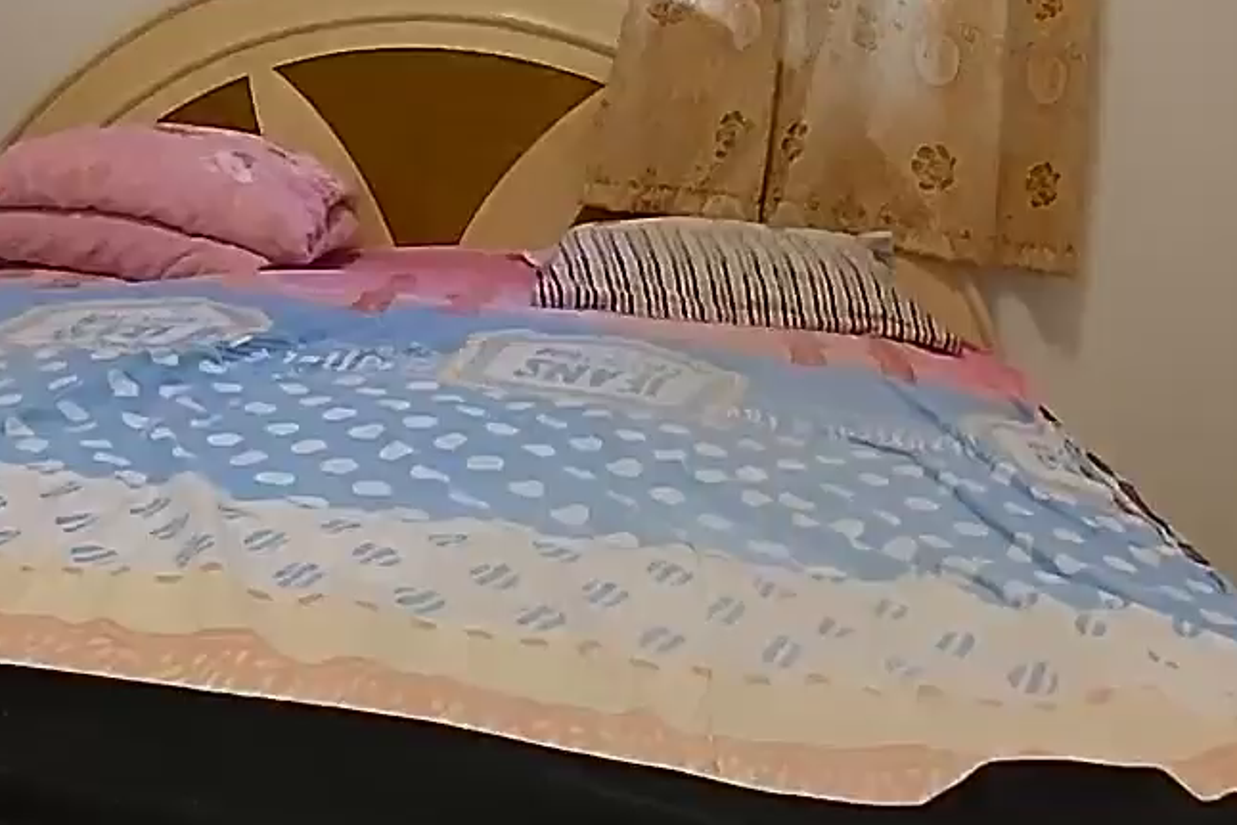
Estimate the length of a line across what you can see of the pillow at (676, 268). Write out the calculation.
Actual span ≈ 52.6 cm
Edge pixels: (551, 254), (905, 294)
Span in the image = √((905 − 551)² + (294 − 254)²) = 356 px
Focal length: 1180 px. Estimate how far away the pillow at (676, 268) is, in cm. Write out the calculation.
Depth = focal length × actual span / span in the image = 1180 × 52.6 / 356 = 174.3 cm
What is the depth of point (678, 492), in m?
0.879
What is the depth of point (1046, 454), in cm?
113.6
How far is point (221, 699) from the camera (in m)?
0.516
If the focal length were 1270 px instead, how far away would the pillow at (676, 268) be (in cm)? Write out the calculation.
Depth = focal length × actual span / span in the image = 1270 × 52.6 / 356 = 187.6 cm
